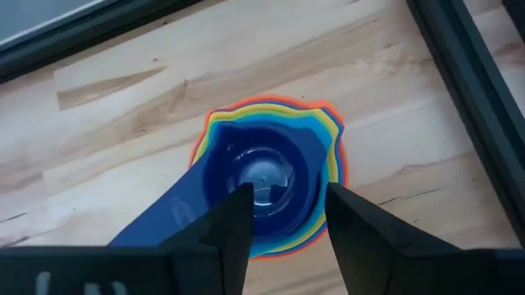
Along the camera's viewing axis, the nested measuring cups near x=271, y=177 is 13 centimeters out.
